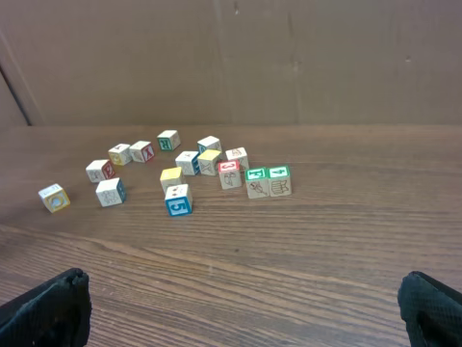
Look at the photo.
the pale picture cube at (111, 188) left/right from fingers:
Left by 21.1 centimetres.
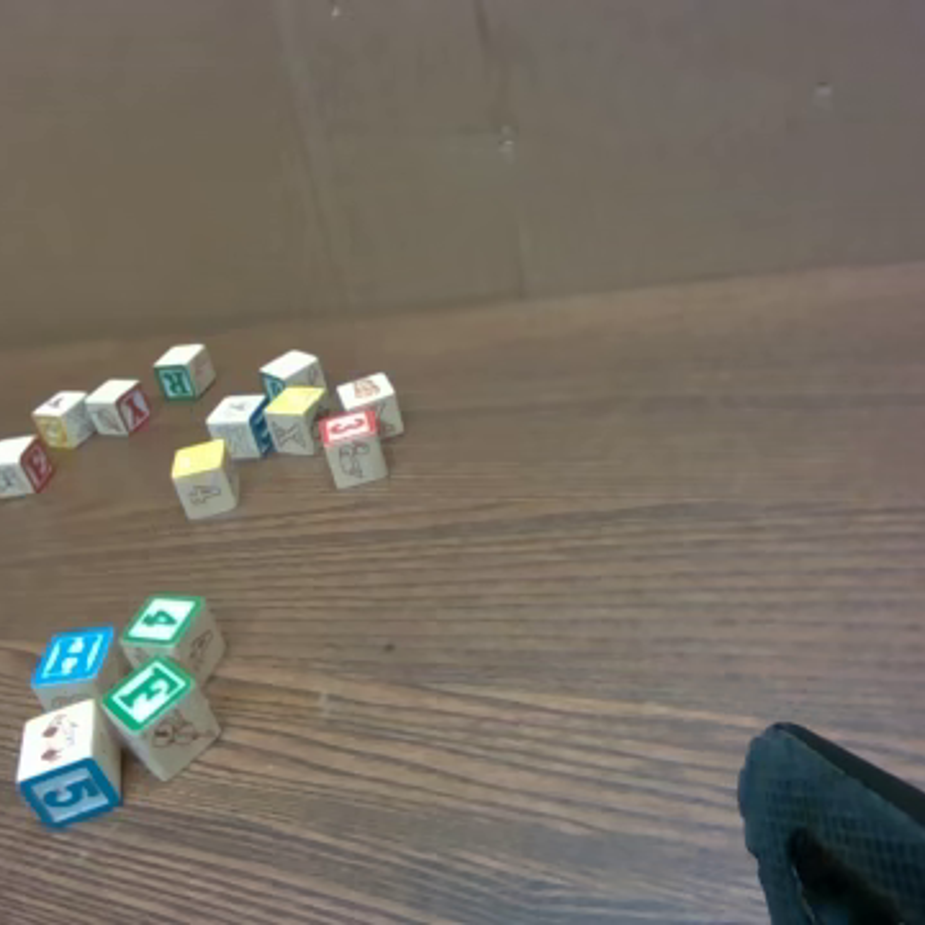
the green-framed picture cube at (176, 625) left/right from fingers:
Left by 7.4 centimetres.
